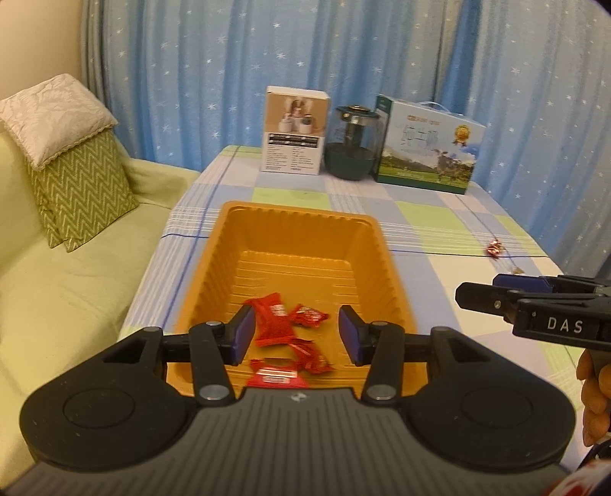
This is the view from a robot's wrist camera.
Prompt: Could you estimate how far the orange ribbed plastic tray located at (229, 244) is from the camera, in cm?
Response: Approximately 35.5 cm

Prompt: Can you tell how far pixel (341, 127) is from the camera, in cm?
Response: Approximately 58.9 cm

Prompt: For my depth test, please say which of pixel (214, 184) and pixel (121, 300) is the farther object.
Response: Pixel (121, 300)

